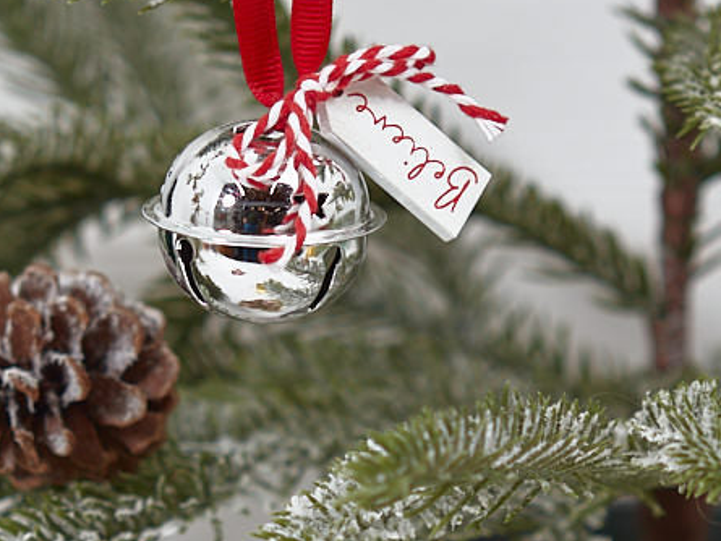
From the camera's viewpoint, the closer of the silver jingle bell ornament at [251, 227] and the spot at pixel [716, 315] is the silver jingle bell ornament at [251, 227].
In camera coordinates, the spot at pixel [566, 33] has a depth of 799 millimetres.
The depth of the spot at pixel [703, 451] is 570 millimetres.
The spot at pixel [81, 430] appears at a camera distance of 626 millimetres.
